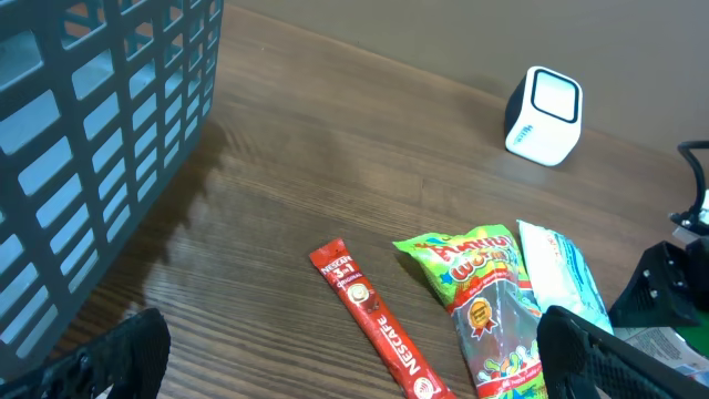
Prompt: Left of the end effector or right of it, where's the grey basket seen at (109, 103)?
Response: left

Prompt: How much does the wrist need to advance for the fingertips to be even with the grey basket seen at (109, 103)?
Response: 11.0 centimetres

